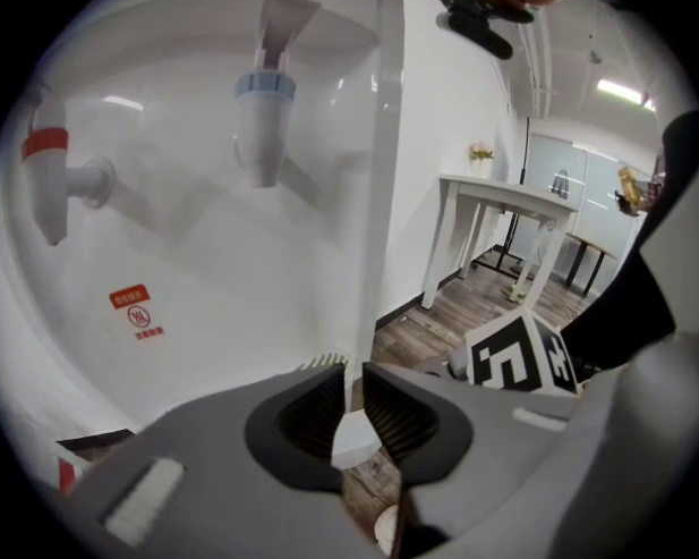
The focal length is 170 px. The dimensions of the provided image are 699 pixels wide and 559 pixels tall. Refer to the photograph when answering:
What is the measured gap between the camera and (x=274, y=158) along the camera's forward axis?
5.8cm

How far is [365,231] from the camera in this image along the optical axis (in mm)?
124

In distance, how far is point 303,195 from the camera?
110 mm

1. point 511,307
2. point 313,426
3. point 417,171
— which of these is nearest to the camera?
point 313,426

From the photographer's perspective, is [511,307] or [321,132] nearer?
[321,132]

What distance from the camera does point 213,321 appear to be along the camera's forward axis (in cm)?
10.8

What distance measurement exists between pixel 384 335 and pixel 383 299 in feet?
0.593

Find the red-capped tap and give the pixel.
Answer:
[45,180]

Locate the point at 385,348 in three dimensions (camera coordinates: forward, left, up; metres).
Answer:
(0.712, -0.160, -0.307)

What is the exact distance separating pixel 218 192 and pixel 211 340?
11.0cm

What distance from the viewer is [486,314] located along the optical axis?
36.17 inches

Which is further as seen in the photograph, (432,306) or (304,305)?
(432,306)

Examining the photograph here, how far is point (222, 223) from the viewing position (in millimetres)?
91

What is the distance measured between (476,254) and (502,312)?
961 mm

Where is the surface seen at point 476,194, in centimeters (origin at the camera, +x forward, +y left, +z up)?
(59.7, -55.4, 37.7)

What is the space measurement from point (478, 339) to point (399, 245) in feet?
1.934

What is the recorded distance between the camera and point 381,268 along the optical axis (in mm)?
147

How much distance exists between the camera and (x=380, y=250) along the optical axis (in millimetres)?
137

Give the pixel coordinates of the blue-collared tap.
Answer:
(263, 118)
